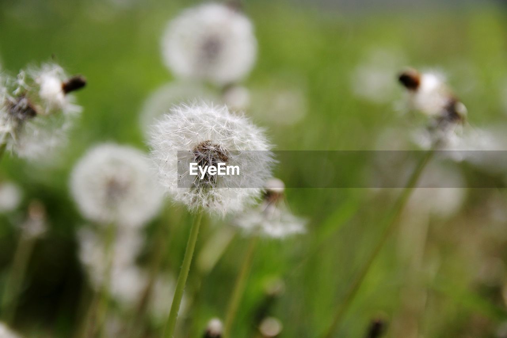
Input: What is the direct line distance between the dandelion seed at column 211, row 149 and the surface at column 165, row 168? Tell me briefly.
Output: roughly 0.7 inches
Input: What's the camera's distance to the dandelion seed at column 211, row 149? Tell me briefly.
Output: Estimated at 8.3 inches.
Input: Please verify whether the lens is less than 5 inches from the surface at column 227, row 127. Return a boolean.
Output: False
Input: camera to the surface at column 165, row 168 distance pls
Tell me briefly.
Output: The depth is 8.6 inches.
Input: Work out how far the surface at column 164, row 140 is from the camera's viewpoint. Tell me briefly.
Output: That's 8.6 inches.
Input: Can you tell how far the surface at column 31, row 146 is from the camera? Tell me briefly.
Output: Approximately 9.4 inches.
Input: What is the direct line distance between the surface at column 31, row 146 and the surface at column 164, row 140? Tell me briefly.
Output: approx 2.0 inches
